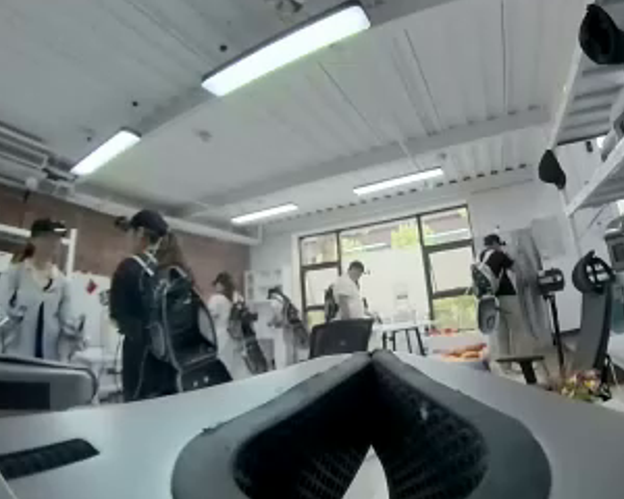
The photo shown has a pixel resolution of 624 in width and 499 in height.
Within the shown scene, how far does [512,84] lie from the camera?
7.503ft

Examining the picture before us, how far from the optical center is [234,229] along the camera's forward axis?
5579mm

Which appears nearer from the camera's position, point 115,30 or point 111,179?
point 115,30

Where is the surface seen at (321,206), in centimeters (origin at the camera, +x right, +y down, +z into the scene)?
(14.8, -70.4, 519.7)

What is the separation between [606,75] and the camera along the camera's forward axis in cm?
82.9

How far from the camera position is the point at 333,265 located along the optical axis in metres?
5.259

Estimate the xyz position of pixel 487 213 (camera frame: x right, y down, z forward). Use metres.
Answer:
(2.676, -0.508, 4.289)

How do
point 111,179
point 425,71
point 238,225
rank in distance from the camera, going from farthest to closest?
point 238,225, point 111,179, point 425,71

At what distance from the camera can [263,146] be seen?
3.464m

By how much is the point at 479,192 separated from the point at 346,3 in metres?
3.941

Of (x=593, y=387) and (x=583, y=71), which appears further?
(x=583, y=71)

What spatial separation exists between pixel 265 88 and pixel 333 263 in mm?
3250

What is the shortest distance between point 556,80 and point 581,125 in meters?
1.537

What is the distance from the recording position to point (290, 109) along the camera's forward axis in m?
2.790

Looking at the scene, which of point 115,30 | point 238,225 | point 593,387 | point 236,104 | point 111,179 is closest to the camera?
point 593,387

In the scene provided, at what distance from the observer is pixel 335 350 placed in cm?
204.1

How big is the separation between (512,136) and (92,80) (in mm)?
4495

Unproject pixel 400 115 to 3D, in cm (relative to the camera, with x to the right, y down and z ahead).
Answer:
(87.3, -135.7, 288.7)

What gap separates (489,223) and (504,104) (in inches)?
83.66

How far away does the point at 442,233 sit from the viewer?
4657 mm

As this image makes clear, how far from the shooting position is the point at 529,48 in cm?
181.9

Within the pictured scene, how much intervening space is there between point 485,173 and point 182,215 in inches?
195.54

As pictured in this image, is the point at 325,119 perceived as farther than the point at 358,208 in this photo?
No
